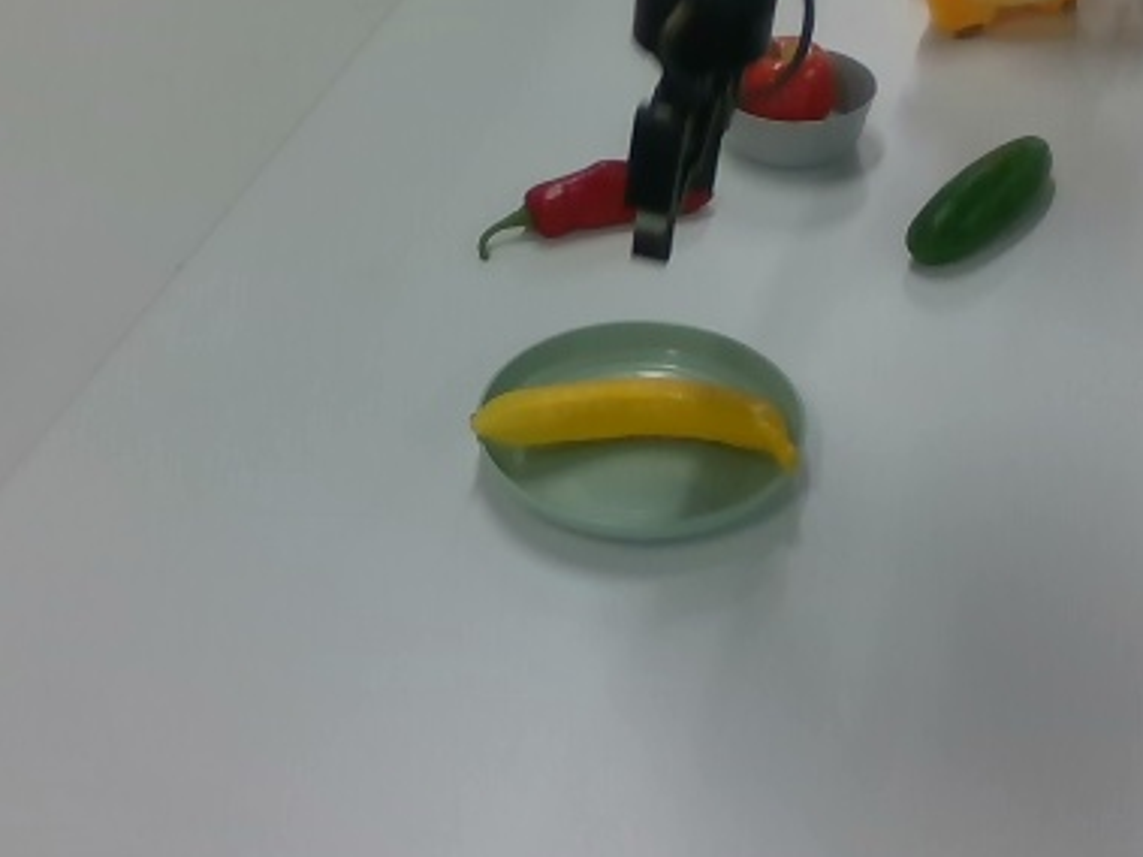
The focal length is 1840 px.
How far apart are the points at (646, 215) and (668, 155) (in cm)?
3.7
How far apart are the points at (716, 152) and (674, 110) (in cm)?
11.5
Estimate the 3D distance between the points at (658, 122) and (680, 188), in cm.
5.1
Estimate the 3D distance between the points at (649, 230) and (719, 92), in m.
0.087
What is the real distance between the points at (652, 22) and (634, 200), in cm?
9.4
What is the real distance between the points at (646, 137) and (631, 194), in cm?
3.4
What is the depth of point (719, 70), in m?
0.966
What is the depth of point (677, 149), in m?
0.958
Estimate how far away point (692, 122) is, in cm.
98.2
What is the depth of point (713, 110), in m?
0.994
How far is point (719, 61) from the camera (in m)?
0.963
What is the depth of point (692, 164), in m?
0.994
